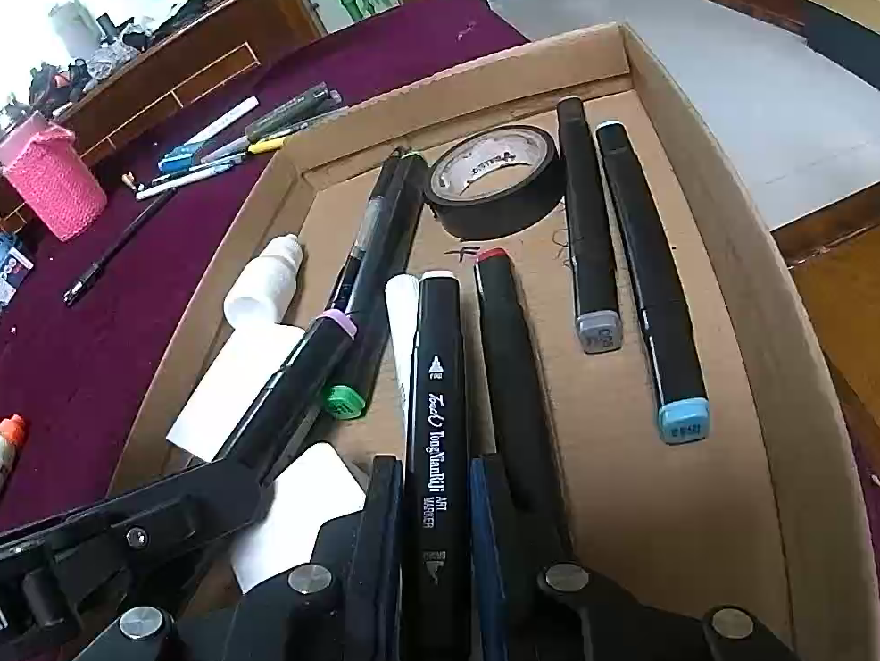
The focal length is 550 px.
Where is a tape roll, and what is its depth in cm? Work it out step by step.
Pixel: (469, 213)
Opposite edges: (431, 208), (560, 159)
Apparent span = sqrt((560 - 431)**2 + (208 - 159)**2) = 138 px
Physical span ~ 5.5 cm
Distance from the camera = focal length * physical span / apparent span = 550 * 5.5 / 138 = 21.9 cm
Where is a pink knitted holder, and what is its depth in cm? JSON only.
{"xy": [48, 172], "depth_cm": 46.3}
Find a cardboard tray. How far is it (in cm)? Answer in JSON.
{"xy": [752, 519], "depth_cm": 10.9}
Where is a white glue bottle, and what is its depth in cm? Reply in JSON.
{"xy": [261, 293], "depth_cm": 22.8}
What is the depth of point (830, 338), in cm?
39.5
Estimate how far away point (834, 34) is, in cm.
132.3
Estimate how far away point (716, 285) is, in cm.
15.5
